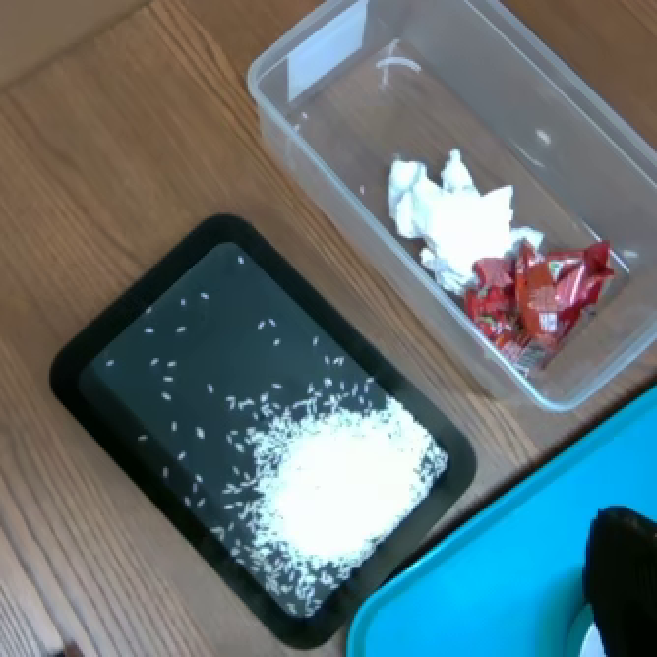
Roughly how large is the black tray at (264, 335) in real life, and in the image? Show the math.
True size ~ 28.8 cm
Opposite edges: (126, 291), (397, 563)
Size in the image = sqrt((397 - 126)**2 + (563 - 291)**2) = 384 px
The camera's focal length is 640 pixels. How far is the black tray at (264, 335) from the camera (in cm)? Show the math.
Depth = focal length * true size / size in the image = 640 * 28.8 / 384 = 48.0 cm
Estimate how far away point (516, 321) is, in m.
0.480
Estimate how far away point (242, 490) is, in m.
0.473
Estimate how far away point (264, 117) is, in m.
0.464
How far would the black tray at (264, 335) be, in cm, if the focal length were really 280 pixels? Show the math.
Depth = focal length * true size / size in the image = 280 * 28.8 / 384 = 21.0 cm
